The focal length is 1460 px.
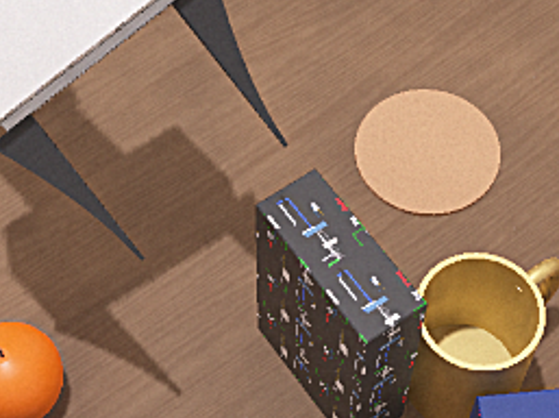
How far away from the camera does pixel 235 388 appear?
0.884 m

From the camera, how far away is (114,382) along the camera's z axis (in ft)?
2.904

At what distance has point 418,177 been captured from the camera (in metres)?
0.950

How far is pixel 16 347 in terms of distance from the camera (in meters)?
0.834

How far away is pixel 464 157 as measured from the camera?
95.8 centimetres

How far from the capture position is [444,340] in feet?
2.938

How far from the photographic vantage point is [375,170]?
3.125 feet
